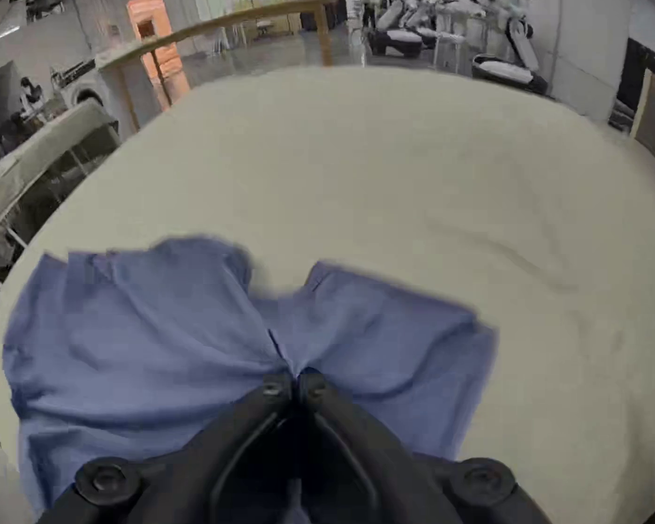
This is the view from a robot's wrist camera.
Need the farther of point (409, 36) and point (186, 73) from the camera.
Point (186, 73).

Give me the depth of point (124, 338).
15.9 cm.

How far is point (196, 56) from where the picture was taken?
448.6 cm.

